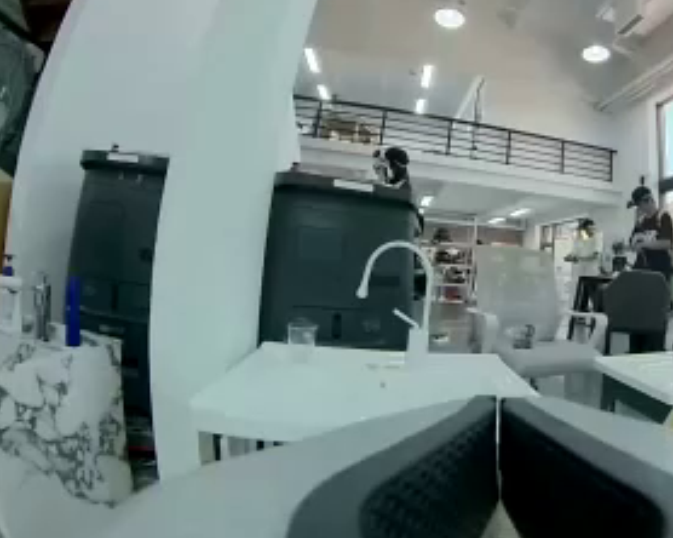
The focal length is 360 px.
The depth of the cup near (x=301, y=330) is 1.1 meters.
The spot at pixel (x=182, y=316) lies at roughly 1.0 meters from the camera.
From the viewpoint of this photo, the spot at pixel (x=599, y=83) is 5.3 meters away.
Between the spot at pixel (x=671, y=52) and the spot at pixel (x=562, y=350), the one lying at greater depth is the spot at pixel (x=671, y=52).
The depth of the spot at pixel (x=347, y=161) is 5.3 meters.
